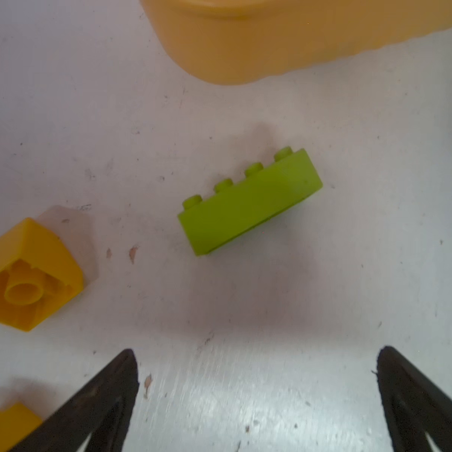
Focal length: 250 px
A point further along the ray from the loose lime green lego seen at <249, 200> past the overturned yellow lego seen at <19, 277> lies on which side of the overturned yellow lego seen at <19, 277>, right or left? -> Left.
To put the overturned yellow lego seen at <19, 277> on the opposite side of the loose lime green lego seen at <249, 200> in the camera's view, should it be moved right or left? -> Right.
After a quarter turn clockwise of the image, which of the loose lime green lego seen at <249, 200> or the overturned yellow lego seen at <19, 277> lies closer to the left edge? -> The overturned yellow lego.
